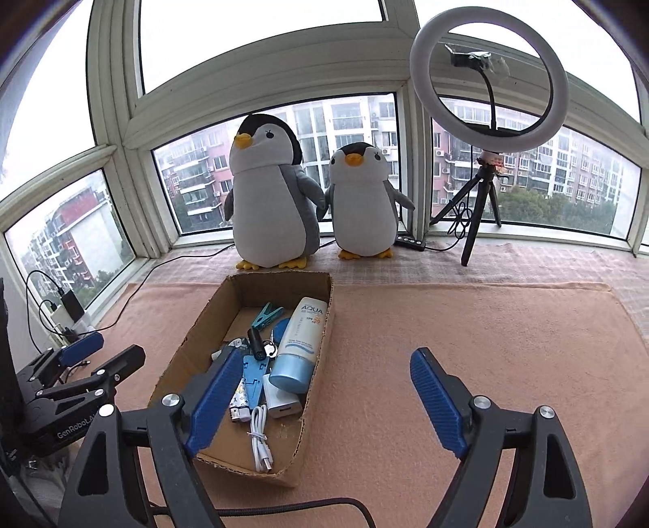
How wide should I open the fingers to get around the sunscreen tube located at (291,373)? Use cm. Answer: 4.3
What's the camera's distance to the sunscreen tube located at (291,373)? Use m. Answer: 0.231
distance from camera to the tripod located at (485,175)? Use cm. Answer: 36.3
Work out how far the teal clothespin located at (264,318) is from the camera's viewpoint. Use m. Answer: 0.352
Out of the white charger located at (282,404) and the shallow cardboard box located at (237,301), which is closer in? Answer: white charger
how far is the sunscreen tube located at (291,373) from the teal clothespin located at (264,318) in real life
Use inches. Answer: 5.4
